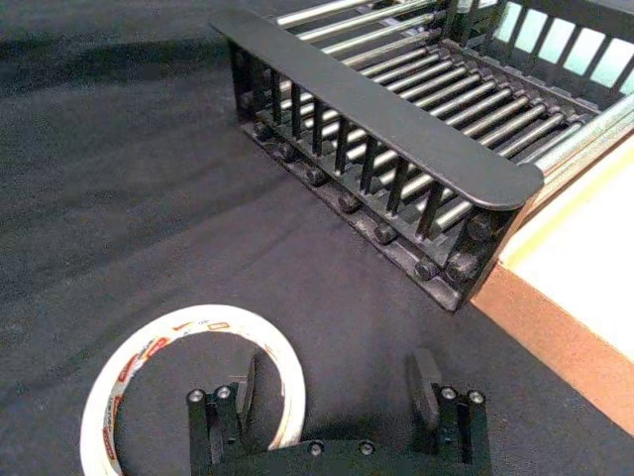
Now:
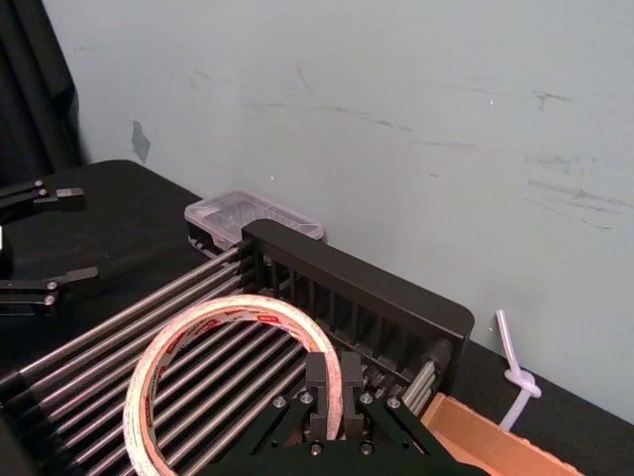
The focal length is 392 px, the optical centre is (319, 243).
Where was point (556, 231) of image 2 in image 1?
out of view
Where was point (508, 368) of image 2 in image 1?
out of view
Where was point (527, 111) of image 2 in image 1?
out of view
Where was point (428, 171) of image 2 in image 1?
out of view
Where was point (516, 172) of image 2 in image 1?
out of view
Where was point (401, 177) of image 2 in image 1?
out of view
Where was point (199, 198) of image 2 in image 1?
out of view
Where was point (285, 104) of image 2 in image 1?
out of view
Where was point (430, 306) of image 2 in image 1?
out of view
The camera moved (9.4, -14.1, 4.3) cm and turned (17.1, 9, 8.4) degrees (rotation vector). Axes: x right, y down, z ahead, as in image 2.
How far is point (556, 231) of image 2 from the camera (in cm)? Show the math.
Match in image 1: out of view, so can't triangulate
Estimated depth ≈ 29.0 cm
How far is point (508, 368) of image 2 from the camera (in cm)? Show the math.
Match in image 1: out of view, so can't triangulate
Estimated depth ≈ 34.5 cm
